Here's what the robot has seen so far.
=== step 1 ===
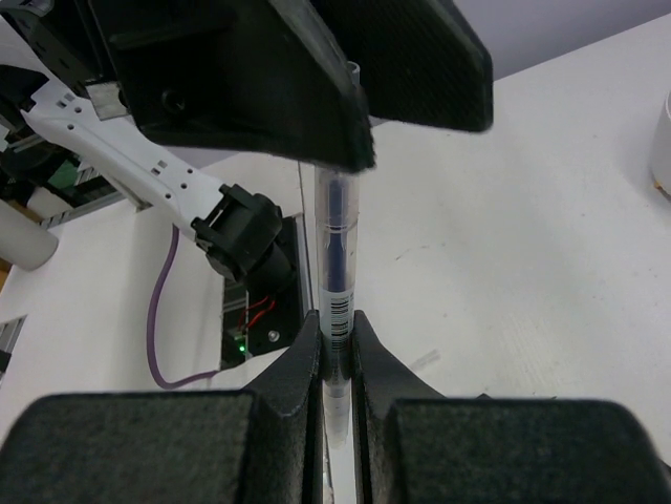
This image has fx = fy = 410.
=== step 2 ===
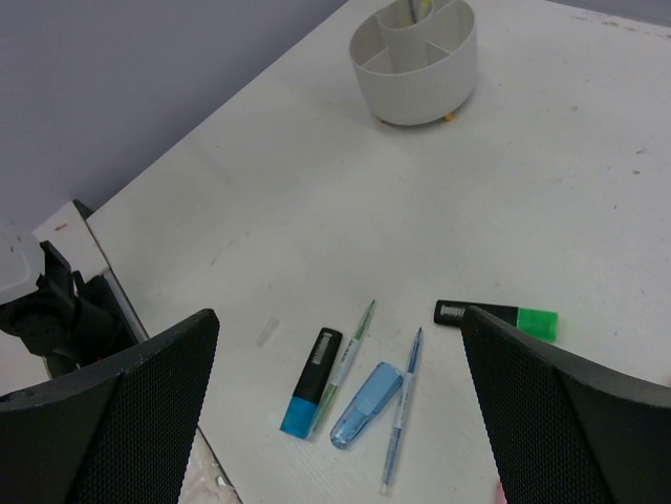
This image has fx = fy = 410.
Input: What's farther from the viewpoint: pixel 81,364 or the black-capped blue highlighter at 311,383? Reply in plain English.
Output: Pixel 81,364 is farther.
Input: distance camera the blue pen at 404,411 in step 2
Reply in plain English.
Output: About 36.1 centimeters from the camera.
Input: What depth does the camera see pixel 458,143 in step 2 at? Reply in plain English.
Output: The camera is 49.5 centimeters from pixel 458,143 in step 2.
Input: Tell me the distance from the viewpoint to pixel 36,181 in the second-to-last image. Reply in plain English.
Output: About 162.8 centimeters from the camera.
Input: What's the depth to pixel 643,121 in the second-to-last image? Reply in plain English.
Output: About 49.1 centimeters from the camera.
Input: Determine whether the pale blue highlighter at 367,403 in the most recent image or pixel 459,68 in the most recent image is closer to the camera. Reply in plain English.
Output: The pale blue highlighter at 367,403 in the most recent image, it seems.
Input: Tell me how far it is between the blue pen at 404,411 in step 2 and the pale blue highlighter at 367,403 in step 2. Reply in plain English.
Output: I get 3.3 centimeters.
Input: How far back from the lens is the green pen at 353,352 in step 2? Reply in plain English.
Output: About 40.1 centimeters.
